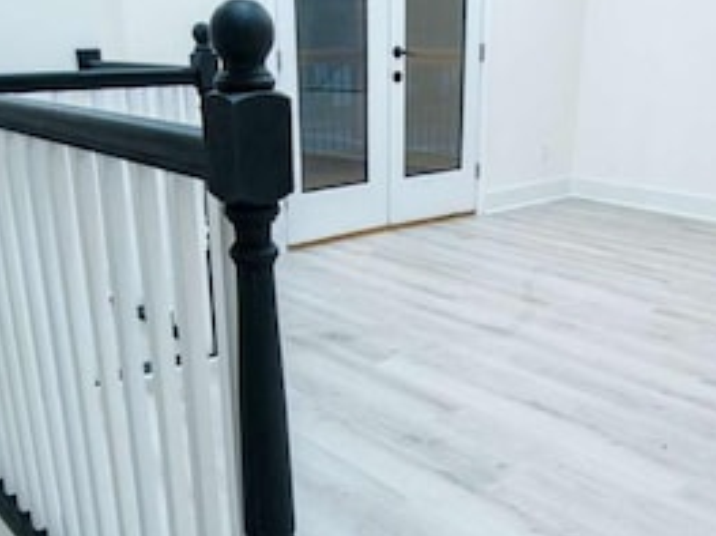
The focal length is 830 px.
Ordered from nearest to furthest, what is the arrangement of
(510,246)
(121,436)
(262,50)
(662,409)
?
1. (262,50)
2. (121,436)
3. (662,409)
4. (510,246)

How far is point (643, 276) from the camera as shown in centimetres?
433

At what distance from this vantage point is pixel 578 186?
628 cm

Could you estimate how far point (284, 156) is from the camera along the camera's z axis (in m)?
0.94

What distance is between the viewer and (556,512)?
217 centimetres

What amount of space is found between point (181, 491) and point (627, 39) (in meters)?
5.36

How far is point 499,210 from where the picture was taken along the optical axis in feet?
19.2

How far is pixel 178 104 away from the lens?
9.33ft

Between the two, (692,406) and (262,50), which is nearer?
(262,50)

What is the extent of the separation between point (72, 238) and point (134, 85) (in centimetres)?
142

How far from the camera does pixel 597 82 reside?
6047 mm

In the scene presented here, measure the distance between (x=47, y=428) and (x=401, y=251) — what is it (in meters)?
3.36

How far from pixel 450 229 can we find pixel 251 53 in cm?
451

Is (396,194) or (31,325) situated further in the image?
(396,194)

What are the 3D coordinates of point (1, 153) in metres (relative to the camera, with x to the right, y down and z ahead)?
(-0.63, -0.20, 1.51)

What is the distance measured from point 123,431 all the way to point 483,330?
7.82ft

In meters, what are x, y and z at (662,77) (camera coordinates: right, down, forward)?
(2.00, -1.22, 5.65)

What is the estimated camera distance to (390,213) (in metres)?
5.38

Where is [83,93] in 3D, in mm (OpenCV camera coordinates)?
(-884, -544, 2767)

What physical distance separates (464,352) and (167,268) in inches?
91.6

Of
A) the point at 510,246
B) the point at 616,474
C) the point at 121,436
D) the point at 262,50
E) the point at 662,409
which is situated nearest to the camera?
the point at 262,50

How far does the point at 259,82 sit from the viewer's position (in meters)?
0.94

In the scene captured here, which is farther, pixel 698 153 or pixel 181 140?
pixel 698 153
